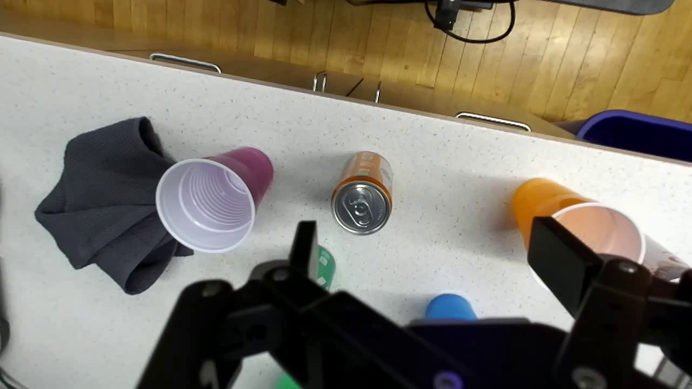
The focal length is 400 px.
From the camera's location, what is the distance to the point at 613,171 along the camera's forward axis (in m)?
0.435

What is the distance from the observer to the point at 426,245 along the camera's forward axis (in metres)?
0.484

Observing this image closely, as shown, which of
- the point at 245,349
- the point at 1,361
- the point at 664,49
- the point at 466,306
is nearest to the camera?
the point at 245,349

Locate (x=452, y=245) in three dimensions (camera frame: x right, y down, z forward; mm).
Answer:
(125, 62, 481)

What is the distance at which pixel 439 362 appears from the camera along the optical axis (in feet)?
0.240

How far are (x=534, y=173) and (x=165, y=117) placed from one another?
0.430 metres

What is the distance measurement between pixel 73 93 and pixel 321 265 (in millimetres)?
355

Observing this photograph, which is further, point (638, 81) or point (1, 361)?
point (638, 81)

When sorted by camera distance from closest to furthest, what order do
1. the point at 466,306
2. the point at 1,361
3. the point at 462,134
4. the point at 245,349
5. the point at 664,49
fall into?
1. the point at 245,349
2. the point at 462,134
3. the point at 466,306
4. the point at 1,361
5. the point at 664,49

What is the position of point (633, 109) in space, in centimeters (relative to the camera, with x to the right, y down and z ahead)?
(102.4, -30.5, 142.6)

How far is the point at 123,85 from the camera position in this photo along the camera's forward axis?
0.458m

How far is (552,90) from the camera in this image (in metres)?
1.426

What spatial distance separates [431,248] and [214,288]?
40.3 centimetres

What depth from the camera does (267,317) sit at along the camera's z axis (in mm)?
112

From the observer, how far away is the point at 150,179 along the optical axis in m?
0.475

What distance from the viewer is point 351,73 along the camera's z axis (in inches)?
54.41

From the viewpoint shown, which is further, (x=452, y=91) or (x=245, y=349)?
(x=452, y=91)

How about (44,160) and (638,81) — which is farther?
(638,81)

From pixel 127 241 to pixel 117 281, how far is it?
4.8 cm

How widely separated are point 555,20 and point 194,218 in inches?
55.76

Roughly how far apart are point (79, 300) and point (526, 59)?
144.1 centimetres

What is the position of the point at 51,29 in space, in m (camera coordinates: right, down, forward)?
(-0.929, -0.515, 1.240)

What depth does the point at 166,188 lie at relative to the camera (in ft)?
1.213
